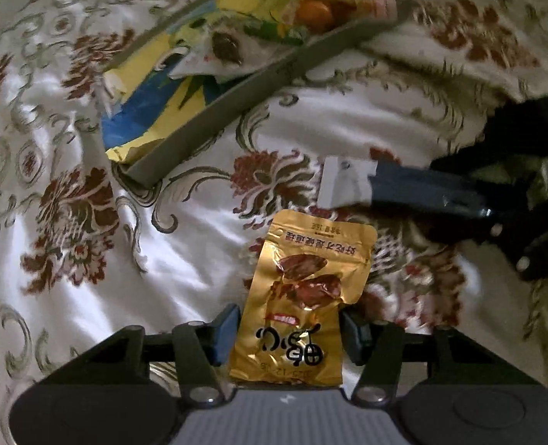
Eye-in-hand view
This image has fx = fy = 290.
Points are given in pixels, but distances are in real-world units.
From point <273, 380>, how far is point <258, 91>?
22.2 centimeters

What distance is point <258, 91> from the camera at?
23.3 centimeters

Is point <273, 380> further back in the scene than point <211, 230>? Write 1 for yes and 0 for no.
0

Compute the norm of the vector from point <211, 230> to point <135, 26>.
44.1 centimeters

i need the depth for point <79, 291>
19.2 centimeters

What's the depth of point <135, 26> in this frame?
37.3 centimeters

